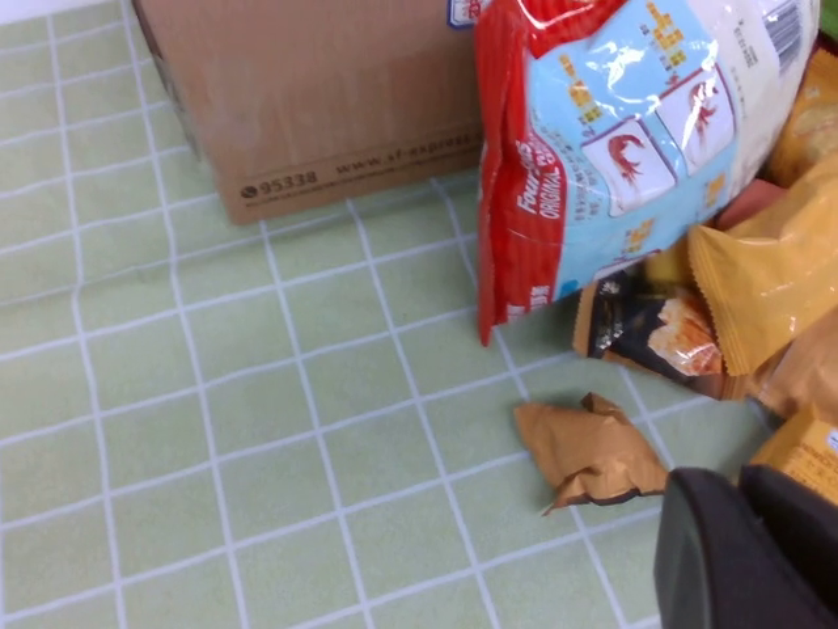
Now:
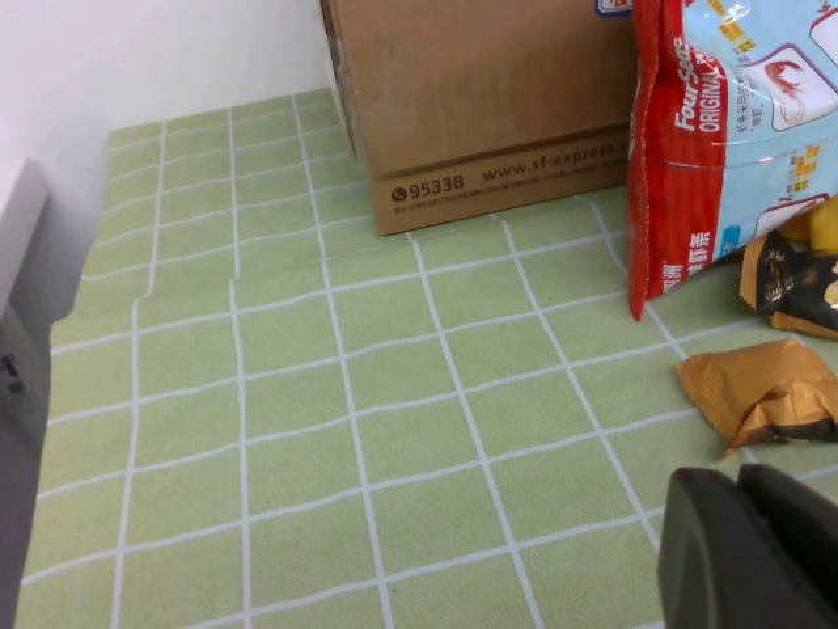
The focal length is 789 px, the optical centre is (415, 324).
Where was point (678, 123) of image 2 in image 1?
[521, 205]
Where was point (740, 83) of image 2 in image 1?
[579, 182]
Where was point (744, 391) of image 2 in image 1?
[568, 458]
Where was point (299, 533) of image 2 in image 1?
[170, 598]
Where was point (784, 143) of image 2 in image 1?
[619, 224]
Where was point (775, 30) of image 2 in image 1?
[622, 99]
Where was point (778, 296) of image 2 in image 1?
[607, 343]
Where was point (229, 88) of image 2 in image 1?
out of view
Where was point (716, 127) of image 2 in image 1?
[556, 215]
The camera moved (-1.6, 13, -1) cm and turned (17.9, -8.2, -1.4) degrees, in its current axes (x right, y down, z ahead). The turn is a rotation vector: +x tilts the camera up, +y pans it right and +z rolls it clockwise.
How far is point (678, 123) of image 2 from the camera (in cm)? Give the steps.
In image 1: (521, 205)
Lens distortion: small
Without the rotation = (521, 205) rotated by (-17.9, 8.2, 1.4) degrees = (640, 458)
Disparity in y = 458 - 123 = 335 px
Pixels from centre = 458 - 324 = 134 px
Depth = (focal length * move down - pixels from centre * move ahead) / disparity = (789 * 13 - 134 * (-1)) / 335 = (10257 - (-134)) / 335 = 10391 / 335 = 31.0 cm
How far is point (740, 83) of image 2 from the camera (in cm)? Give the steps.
In image 1: (579, 182)
Lens distortion: small
Without the rotation = (579, 182) rotated by (-17.9, 8.2, 1.4) degrees = (701, 436)
Disparity in y = 436 - 83 = 353 px
Pixels from centre = 436 - 324 = 112 px
Depth = (focal length * move down - pixels from centre * move ahead) / disparity = (789 * 13 - 112 * (-1)) / 353 = (10257 - (-112)) / 353 = 10369 / 353 = 29.4 cm
